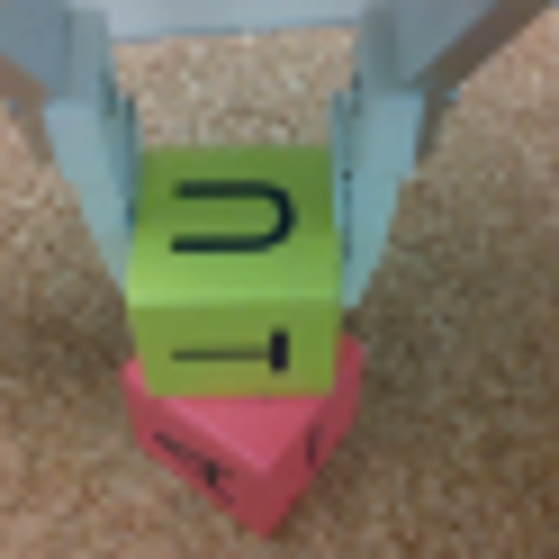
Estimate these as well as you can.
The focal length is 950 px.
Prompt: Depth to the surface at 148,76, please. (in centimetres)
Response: It's about 27.5cm away.

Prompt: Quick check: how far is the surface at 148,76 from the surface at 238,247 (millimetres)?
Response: approx 135mm

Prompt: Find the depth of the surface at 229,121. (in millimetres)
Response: Approximately 266mm.

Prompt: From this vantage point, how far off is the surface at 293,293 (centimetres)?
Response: Looks like 14.5cm.

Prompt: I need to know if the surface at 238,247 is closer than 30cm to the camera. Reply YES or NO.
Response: YES

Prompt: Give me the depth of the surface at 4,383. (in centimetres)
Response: Its depth is about 21.7cm.

